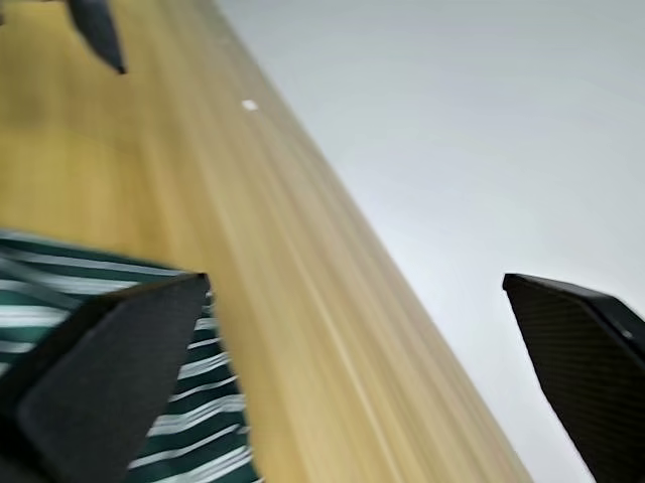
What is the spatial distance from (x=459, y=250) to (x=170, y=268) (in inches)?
22.36

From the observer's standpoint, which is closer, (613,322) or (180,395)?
(613,322)

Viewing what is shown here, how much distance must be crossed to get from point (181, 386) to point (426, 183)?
63.3 cm

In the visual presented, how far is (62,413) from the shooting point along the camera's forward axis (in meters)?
0.049

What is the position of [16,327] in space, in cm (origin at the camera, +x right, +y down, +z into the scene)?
(-17.5, 3.9, 16.9)

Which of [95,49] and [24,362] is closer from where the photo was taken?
[24,362]

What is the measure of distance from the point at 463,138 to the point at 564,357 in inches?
27.84

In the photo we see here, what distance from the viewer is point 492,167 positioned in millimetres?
645

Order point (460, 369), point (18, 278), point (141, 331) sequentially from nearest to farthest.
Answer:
point (141, 331)
point (18, 278)
point (460, 369)

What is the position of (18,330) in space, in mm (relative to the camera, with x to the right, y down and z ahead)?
(-174, 40, 169)

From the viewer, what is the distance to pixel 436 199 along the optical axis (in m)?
0.686

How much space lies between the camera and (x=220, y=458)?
21.1 cm

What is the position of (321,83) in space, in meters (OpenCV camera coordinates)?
(-0.019, -0.465, 0.810)

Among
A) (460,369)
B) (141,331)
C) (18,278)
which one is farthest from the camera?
(460,369)

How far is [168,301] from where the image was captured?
3.08 inches

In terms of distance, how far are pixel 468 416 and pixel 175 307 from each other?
2.094ft

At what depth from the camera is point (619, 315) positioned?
6.1 centimetres

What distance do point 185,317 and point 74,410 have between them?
36 millimetres

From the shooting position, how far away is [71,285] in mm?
208

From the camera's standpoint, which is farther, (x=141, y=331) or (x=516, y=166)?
(x=516, y=166)

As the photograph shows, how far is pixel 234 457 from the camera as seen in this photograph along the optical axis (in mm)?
218

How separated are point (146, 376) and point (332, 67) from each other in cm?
90.2

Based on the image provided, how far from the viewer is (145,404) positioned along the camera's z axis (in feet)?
0.232
